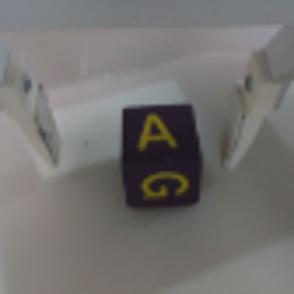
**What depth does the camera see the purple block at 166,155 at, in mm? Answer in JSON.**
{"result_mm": 154}

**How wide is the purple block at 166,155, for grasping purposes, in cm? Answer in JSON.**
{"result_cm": 3.1}

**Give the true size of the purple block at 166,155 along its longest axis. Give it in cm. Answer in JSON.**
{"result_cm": 4.5}

